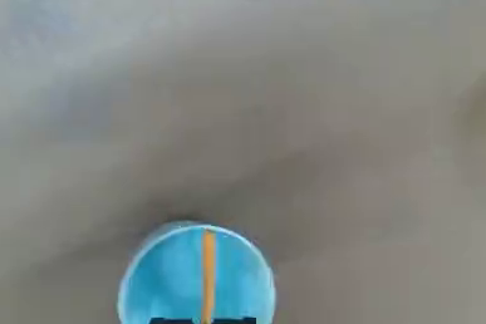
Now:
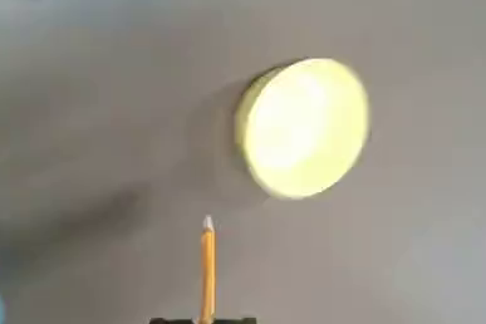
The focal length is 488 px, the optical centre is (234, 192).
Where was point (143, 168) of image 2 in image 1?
[411, 163]
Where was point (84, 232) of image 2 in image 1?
[336, 241]
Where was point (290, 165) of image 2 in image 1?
out of view
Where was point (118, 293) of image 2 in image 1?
[366, 316]
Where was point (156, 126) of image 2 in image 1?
[430, 110]
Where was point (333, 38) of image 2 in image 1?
out of view
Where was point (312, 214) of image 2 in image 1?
out of view
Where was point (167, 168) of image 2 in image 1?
[438, 164]
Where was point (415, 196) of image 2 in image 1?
out of view
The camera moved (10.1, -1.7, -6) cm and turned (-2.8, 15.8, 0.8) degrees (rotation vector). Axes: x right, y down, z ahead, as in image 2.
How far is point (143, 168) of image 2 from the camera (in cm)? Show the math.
Same point in image 1: (411, 163)
Lens distortion: small
With the camera's turn undone = (411, 163) rotated by (2.8, -15.8, -0.8) degrees = (269, 140)
Parallax in x = 269 − 143 = 126 px
Pixels from centre = 269 − 234 = 35 px
Depth = (focal length × move right − pixels from centre × move ahead) / parallax = (488 × 10.1 − 35 × (-6)) / 126 = (4928.8 − (-210)) / 126 = 5138.8 / 126 = 40.8 cm
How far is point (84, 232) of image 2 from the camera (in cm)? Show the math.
Same point in image 1: (336, 241)
Lens distortion: small
With the camera's turn undone = (336, 241) rotated by (2.8, -15.8, -0.8) degrees = (200, 216)
Parallax in x = 200 − 84 = 116 px
Pixels from centre = 200 − 234 = -34 px
Depth = (focal length × move right − pixels from centre × move ahead) / parallax = (488 × 10.1 − (-34) × (-6)) / 116 = (4928.8 − 204) / 116 = 4724.8 / 116 = 40.7 cm
